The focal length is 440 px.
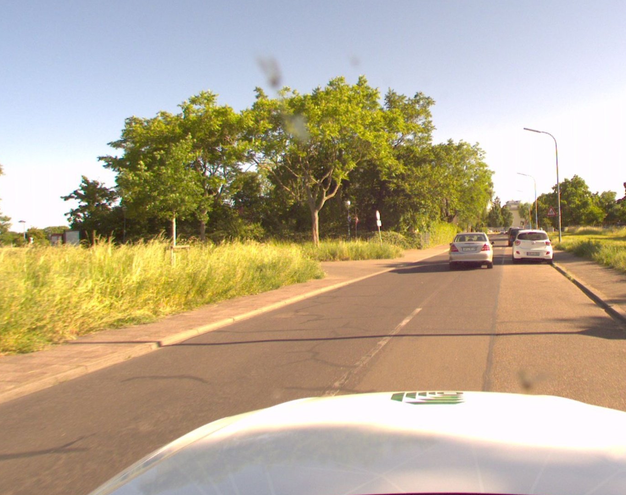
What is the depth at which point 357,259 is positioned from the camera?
2648cm

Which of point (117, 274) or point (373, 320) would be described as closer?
point (373, 320)

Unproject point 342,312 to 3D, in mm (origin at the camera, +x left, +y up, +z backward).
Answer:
(-673, -1276, -9023)

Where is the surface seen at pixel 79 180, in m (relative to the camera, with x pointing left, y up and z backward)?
(19.85, 6.02, -45.76)

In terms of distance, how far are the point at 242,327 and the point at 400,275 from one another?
9040 millimetres

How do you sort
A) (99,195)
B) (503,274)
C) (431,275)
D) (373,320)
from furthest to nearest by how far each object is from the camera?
(99,195) → (431,275) → (503,274) → (373,320)

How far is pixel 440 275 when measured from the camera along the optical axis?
15433mm

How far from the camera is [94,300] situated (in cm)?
908

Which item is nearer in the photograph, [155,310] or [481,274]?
[155,310]

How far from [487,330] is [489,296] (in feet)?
11.2

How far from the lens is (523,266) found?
17254mm

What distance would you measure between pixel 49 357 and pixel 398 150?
3445cm

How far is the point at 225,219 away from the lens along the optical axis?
42641mm

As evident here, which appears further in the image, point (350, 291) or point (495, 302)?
point (350, 291)

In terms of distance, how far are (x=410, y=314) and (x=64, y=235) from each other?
132ft

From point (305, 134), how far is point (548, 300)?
1861 cm

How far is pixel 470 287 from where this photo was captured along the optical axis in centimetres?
1133

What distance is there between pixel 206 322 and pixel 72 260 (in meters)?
6.63

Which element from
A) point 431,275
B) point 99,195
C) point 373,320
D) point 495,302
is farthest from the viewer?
point 99,195

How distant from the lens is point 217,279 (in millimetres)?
11655

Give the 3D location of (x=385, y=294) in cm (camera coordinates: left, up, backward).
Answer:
(-192, -118, -1129)

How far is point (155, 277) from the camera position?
1053 cm

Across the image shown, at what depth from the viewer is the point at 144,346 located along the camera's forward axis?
741 centimetres
